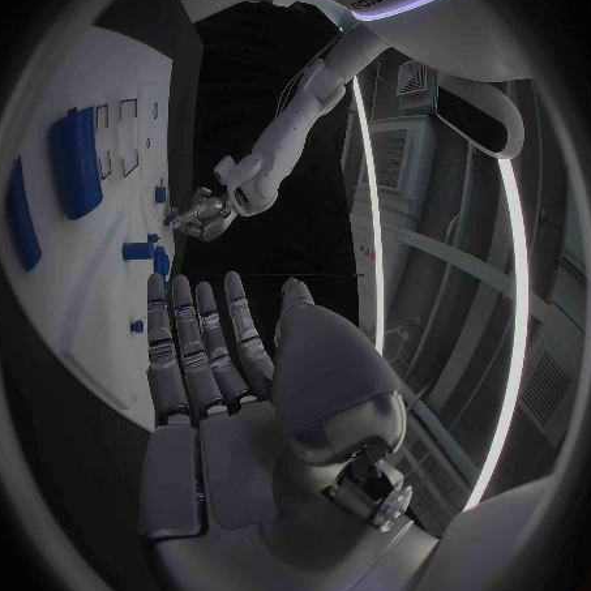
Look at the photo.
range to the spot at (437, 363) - 1.91 m
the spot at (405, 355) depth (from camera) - 2.26 m
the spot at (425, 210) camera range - 1.97 m
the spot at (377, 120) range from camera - 2.12 m
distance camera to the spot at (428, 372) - 2.01 m
